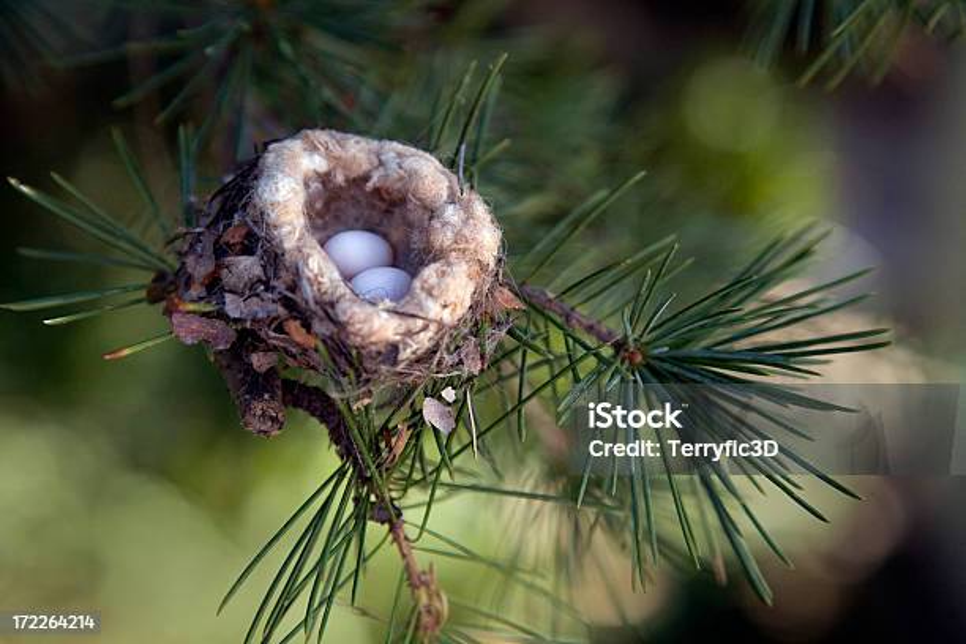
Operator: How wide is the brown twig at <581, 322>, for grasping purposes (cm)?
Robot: 0.3
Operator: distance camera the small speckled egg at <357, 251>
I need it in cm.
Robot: 23.6
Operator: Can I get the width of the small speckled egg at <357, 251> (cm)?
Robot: 0.8
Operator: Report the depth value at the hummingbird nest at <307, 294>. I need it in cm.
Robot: 20.6
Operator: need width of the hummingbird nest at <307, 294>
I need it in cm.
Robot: 4.9
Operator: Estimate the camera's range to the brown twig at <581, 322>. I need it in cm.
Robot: 23.1
